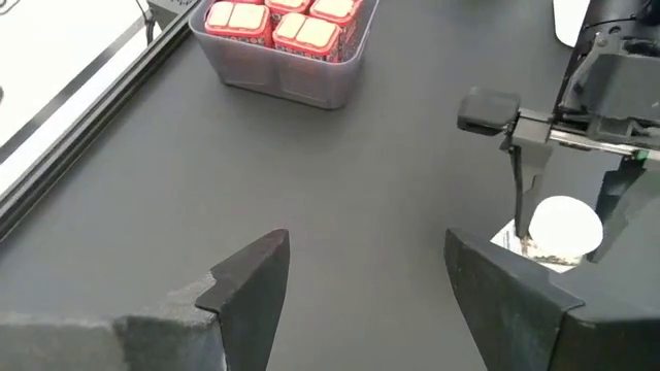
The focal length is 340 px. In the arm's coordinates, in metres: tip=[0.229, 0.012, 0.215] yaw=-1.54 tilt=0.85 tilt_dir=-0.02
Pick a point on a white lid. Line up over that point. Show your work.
White lid: at (564, 226)
Spot straight below the gripper: (329, 327)
Offset right in the picture ≈ 0.167 m
Offset up in the picture ≈ 0.058 m
Picture right, in the arm's axes = (cos(yaw), sin(yaw)) = (cos(-1.54), sin(-1.54)) = (0.031, -1.000)
Picture up, in the arm's axes = (-sin(yaw), cos(yaw)) = (1.000, 0.031)
Move = offset right × picture right + offset up × picture up = 0.167 × (0.031, -1.000) + 0.058 × (1.000, 0.031) = (0.063, -0.165) m
Target = tip + move = (0.229, 0.012) + (0.063, -0.165) = (0.292, -0.153) m
Distance to move = √(0.063² + (-0.165)²) = 0.177 m
Lined up before the move (within 0.02 m)? 0.177 ≥ 0.02, so no
